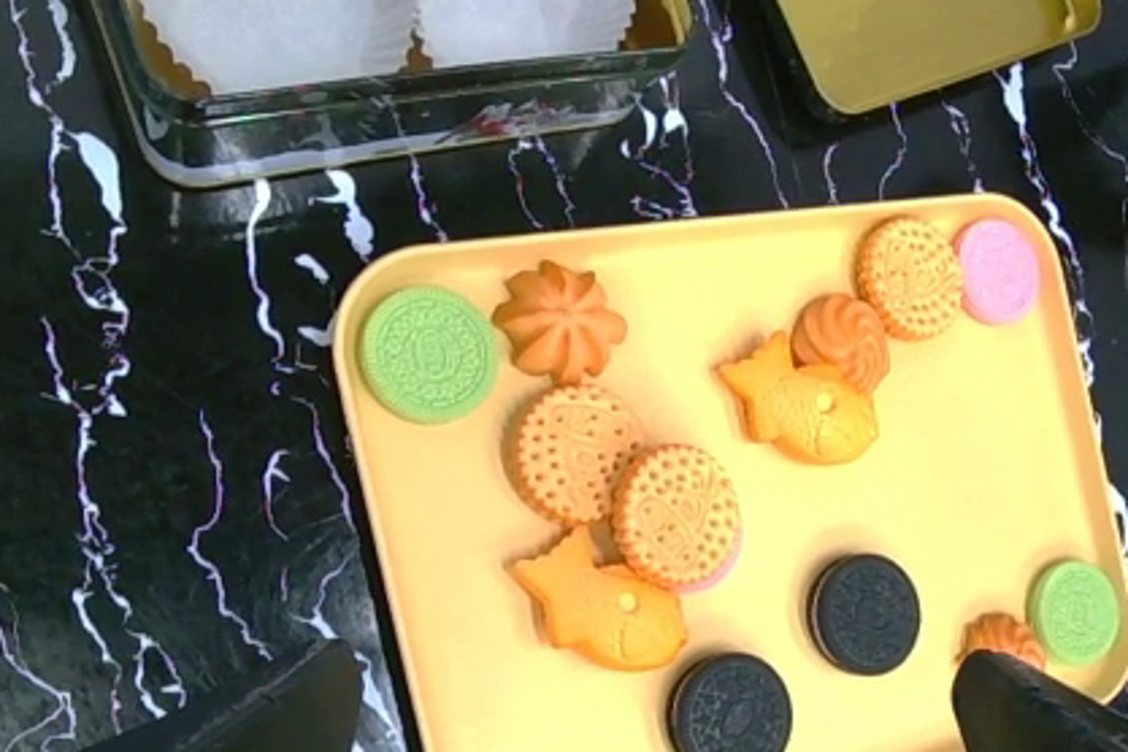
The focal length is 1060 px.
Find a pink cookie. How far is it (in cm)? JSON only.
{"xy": [1002, 269], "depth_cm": 44.2}
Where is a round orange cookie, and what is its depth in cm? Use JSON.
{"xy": [904, 269], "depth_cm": 41.7}
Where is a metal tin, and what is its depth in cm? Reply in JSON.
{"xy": [201, 139], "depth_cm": 29.8}
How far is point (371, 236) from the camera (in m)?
0.343
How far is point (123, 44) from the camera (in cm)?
27.0
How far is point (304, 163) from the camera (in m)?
0.332
